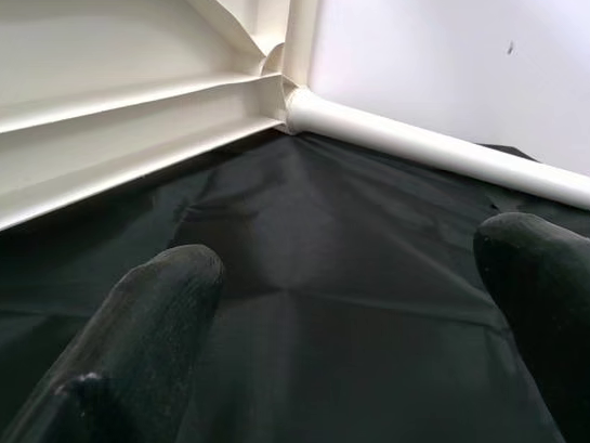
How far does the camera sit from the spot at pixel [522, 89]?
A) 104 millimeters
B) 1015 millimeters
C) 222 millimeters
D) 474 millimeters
D
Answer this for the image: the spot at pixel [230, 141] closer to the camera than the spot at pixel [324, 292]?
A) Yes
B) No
B
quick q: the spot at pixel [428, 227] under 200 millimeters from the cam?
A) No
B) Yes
A
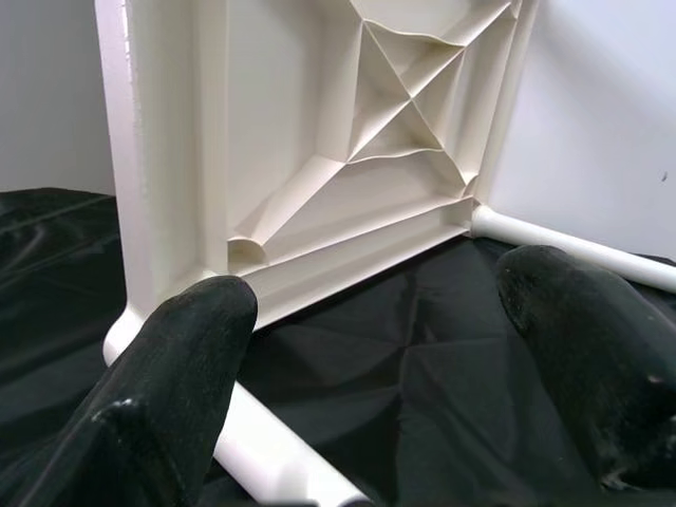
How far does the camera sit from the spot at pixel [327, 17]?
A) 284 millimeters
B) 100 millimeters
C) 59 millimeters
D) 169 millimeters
A
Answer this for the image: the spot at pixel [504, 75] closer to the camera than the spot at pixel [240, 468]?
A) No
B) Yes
A
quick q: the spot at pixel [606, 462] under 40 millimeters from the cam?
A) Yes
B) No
B
